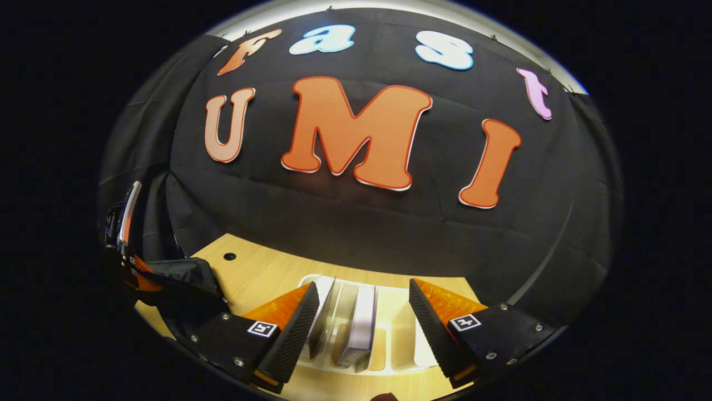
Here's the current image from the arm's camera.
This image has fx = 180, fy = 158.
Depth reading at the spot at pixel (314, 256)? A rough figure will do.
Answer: 25 in
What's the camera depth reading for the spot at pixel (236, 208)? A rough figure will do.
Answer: 23 in
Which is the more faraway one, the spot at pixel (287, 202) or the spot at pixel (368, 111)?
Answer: The spot at pixel (287, 202)
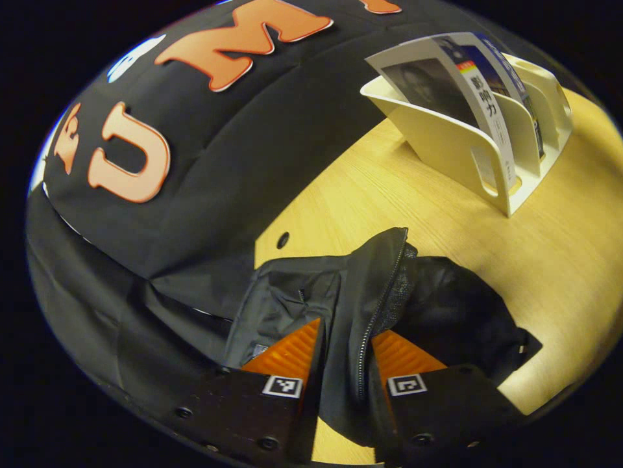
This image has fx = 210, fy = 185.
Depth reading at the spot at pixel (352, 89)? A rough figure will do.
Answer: 17 in
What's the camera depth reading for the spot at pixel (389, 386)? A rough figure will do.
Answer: 2 in
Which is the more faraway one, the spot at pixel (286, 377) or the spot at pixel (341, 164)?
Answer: The spot at pixel (341, 164)
